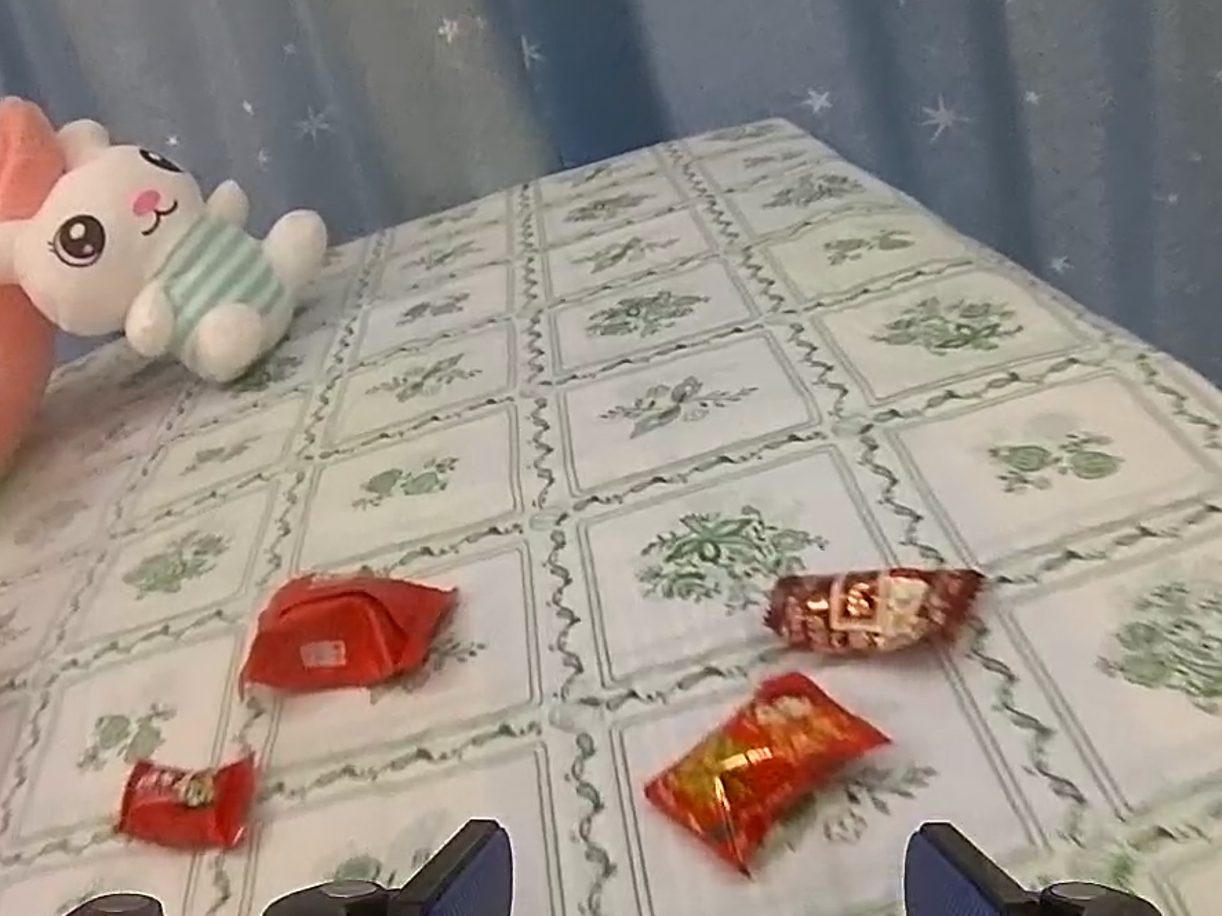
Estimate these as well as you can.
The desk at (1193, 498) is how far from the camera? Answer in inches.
10.4
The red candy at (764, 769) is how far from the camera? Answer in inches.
8.4
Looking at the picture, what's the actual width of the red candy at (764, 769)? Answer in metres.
0.024
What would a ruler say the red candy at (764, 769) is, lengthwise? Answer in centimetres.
4.2
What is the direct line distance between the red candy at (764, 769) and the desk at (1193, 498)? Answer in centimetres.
14.8
